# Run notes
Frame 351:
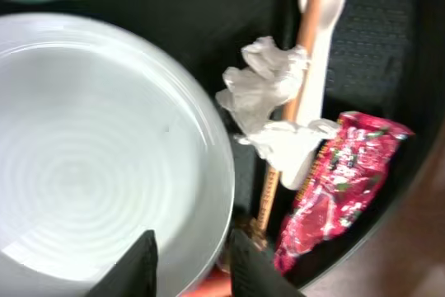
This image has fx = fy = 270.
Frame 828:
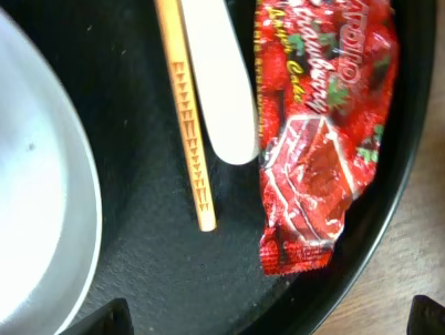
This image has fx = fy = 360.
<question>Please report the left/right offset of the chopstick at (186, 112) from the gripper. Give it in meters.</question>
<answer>0.034m to the left.</answer>
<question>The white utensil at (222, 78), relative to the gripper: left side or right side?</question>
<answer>Left.</answer>
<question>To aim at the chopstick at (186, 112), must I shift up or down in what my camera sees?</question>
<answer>Up.</answer>
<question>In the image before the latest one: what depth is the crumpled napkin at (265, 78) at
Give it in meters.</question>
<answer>0.148m.</answer>
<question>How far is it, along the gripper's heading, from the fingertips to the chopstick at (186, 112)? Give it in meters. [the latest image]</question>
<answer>0.072m.</answer>
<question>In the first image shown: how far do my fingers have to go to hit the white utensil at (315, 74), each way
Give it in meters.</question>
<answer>0.071m to the right / 0.043m up / 0.090m forward.</answer>
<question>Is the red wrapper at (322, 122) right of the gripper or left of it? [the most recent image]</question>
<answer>Right.</answer>
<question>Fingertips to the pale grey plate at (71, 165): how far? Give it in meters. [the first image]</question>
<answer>0.099m.</answer>
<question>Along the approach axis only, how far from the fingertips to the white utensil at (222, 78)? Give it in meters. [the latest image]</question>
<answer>0.077m.</answer>
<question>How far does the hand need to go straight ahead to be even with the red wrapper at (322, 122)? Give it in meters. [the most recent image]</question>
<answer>0.079m.</answer>
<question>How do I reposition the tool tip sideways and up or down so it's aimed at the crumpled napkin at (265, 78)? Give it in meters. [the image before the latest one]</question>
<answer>0.039m to the right / 0.042m up.</answer>
